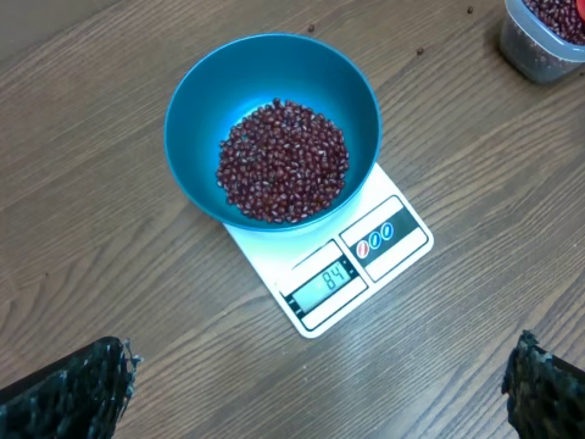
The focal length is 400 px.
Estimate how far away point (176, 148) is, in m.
0.309
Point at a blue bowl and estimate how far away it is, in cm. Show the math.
Pixel: (269, 66)
Opposite edges: (273, 34), (273, 229)
Span in pixels = 229 − 34 = 195 px
Physical span ≈ 16.1 cm
Distance = focal length × physical span / span in pixels = 400 × 16.1 / 195 = 33.0 cm
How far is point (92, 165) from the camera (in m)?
0.404
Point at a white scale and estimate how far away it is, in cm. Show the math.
Pixel: (324, 264)
Opposite edges: (266, 284), (400, 192)
Span in pixels = √((400 − 266)² + (284 − 192)²) = 163 px
Physical span ≈ 15.0 cm
Distance = focal length × physical span / span in pixels = 400 × 15.0 / 163 = 36.8 cm
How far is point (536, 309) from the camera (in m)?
0.370
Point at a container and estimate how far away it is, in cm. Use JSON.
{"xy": [544, 56], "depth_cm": 38.3}
